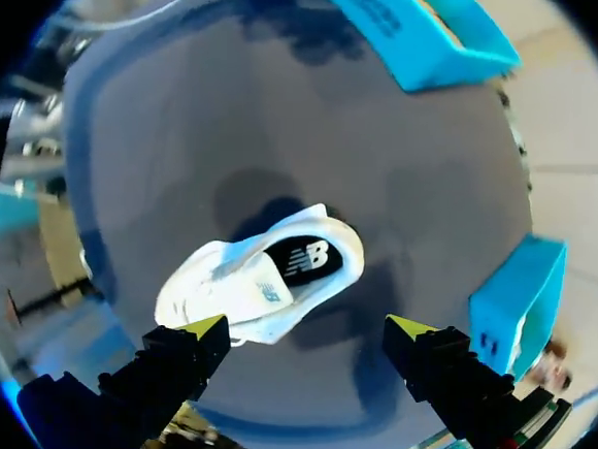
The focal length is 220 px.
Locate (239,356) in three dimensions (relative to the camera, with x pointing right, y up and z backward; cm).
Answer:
(-10.1, -21.5, -30.1)

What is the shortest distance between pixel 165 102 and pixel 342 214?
1.076 ft

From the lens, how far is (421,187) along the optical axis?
0.974 ft

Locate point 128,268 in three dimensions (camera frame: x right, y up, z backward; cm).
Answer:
(-28.5, -6.7, -27.3)

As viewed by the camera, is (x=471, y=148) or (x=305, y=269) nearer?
(x=305, y=269)

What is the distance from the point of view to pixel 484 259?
32.2 cm

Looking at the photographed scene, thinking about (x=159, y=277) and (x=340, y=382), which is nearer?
(x=159, y=277)

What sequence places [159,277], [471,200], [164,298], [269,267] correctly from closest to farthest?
[269,267], [164,298], [159,277], [471,200]

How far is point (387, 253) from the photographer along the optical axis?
302 millimetres

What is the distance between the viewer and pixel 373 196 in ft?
0.961

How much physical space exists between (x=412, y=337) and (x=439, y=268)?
0.315 m

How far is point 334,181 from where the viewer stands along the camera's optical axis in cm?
28.7

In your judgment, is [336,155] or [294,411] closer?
[336,155]

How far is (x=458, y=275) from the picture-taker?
0.319 metres

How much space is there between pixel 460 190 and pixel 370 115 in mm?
205

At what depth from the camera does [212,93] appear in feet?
0.859

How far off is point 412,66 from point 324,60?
5.34 inches

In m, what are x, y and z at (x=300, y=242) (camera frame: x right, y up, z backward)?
(0.002, -0.020, -0.254)

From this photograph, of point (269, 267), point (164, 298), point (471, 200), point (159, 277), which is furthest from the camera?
point (471, 200)

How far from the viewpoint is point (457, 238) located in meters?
0.311

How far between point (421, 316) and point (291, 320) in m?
0.266

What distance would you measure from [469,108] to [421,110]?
147 millimetres

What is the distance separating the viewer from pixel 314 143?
280 mm
